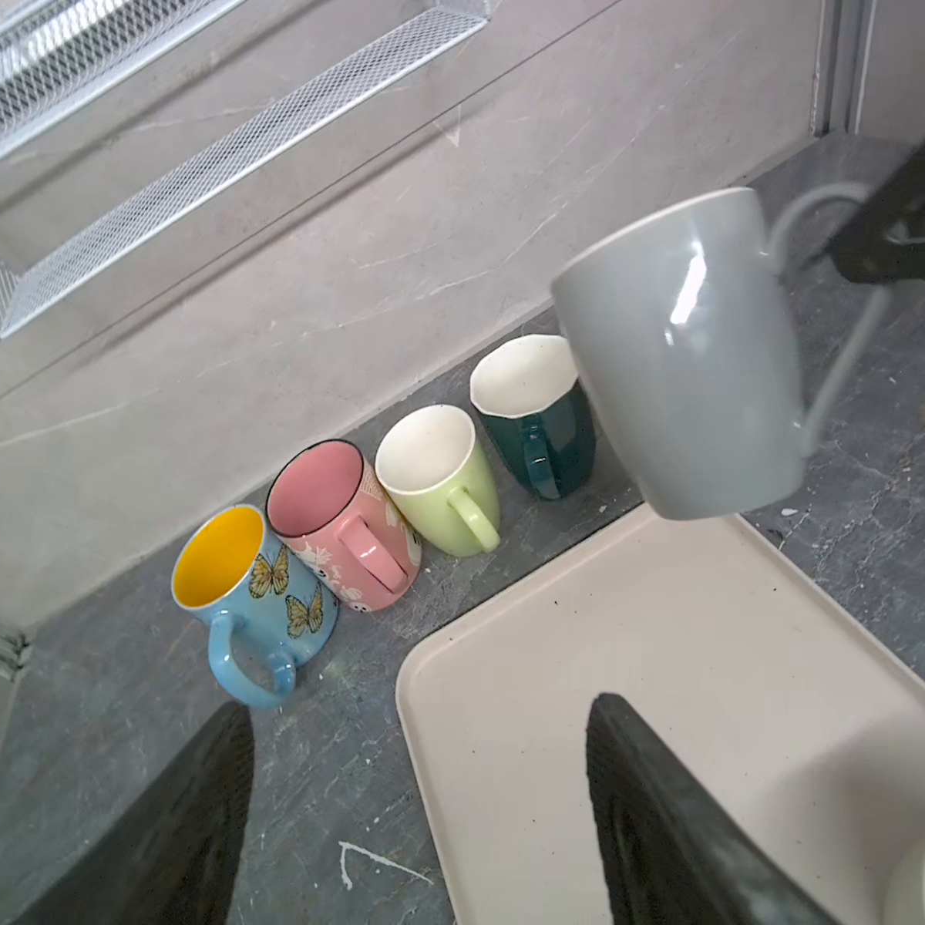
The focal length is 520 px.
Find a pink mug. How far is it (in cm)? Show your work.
Pixel: (360, 518)
Opposite edges: (303, 561), (388, 496)
Apparent size = sqrt((388 - 303)**2 + (561 - 496)**2) = 107 px
Actual size ~ 7.7 cm
Distance = focal length * actual size / apparent size = 520 * 7.7 / 107 = 37.4 cm
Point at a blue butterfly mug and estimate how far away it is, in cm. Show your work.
Pixel: (262, 605)
Opposite edges: (189, 540), (300, 665)
Apparent size = sqrt((300 - 189)**2 + (665 - 540)**2) = 167 px
Actual size ~ 13.1 cm
Distance = focal length * actual size / apparent size = 520 * 13.1 / 167 = 40.8 cm
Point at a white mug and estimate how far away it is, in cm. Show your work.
Pixel: (668, 303)
Opposite edges: (692, 199), (798, 487)
Apparent size = sqrt((798 - 692)**2 + (487 - 199)**2) = 307 px
Actual size ~ 10.0 cm
Distance = focal length * actual size / apparent size = 520 * 10.0 / 307 = 16.9 cm
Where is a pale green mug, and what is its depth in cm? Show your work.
Pixel: (452, 489)
Opposite edges: (412, 412), (463, 556)
Apparent size = sqrt((463 - 412)**2 + (556 - 412)**2) = 153 px
Actual size ~ 11.7 cm
Distance = focal length * actual size / apparent size = 520 * 11.7 / 153 = 39.8 cm
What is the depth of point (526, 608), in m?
0.386
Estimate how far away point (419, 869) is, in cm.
31.3
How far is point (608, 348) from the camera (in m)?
0.190
